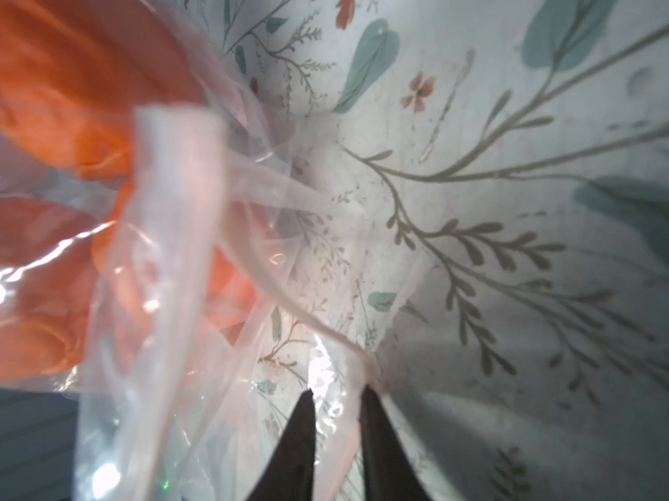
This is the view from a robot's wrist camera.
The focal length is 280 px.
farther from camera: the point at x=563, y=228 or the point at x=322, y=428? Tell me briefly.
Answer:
Looks like the point at x=322, y=428.
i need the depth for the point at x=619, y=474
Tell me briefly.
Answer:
Around 5.5cm.
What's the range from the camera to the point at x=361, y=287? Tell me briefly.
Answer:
10.7cm, roughly.
